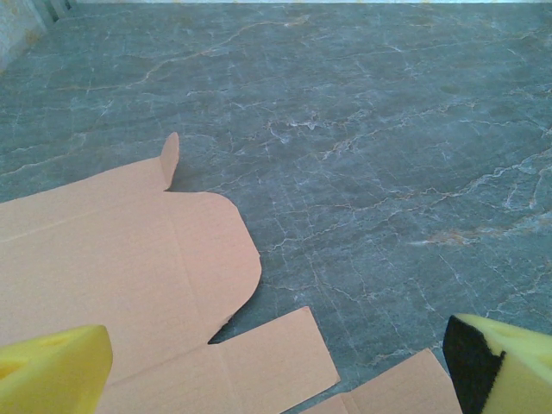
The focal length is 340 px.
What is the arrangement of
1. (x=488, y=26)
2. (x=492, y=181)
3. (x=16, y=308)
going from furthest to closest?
(x=488, y=26)
(x=492, y=181)
(x=16, y=308)

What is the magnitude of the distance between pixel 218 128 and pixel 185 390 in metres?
0.178

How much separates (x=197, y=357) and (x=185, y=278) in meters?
0.042

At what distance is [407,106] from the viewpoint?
10.34 inches

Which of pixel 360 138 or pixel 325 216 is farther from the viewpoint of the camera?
pixel 360 138

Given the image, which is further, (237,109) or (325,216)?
(237,109)

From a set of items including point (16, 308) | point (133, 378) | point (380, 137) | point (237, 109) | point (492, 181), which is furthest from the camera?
point (237, 109)

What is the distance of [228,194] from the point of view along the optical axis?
219 mm

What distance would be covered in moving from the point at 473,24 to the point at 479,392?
0.377m

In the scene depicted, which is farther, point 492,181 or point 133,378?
point 492,181

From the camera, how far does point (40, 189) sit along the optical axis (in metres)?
0.228

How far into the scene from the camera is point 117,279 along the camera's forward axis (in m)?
0.184

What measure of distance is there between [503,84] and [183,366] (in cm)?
31.3

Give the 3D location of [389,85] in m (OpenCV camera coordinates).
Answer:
(0.098, -0.101, 0.280)

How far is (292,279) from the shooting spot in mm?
179

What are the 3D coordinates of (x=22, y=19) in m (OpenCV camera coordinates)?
(-0.279, -0.211, 0.377)

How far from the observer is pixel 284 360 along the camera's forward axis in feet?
0.504

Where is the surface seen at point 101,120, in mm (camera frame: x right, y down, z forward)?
(-137, -70, 271)

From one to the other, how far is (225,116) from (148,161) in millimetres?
69

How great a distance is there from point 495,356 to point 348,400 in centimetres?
8.7

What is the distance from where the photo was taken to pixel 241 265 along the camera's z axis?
185 mm

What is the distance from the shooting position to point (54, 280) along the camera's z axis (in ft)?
0.608

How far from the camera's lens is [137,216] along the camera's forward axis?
0.209 meters
